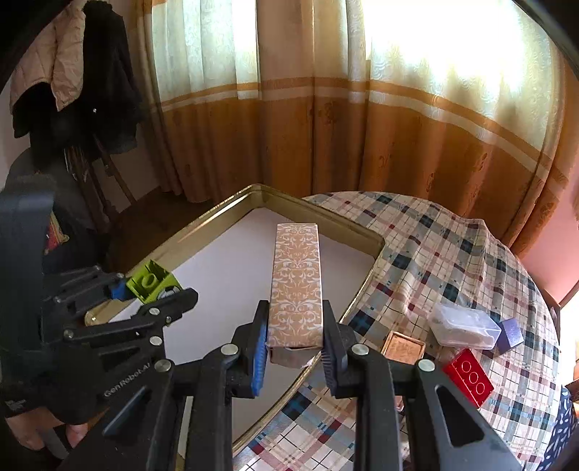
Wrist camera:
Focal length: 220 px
[INFO] nearest to cam (the checked tablecloth @ (434, 254)|the green brick @ (150, 281)): green brick
[INFO] less depth (point (436, 95) vs the copper-coloured tin @ (404, 348)): copper-coloured tin @ (404, 348)
[INFO] point (206, 370) distance from viewpoint (inches): 2.6
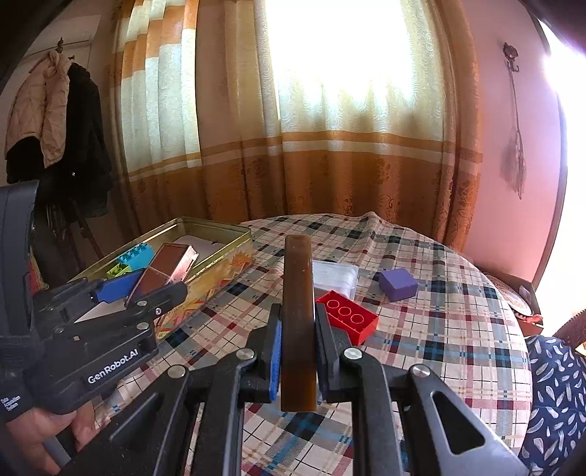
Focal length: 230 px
[INFO] nearest to cam (the red brick @ (347, 317)|point (286, 298)): point (286, 298)
[INFO] less depth (the brown comb @ (297, 311) vs the purple cube @ (398, 283)): brown comb
[INFO] point (224, 153) distance from viewpoint (inches): 28.9
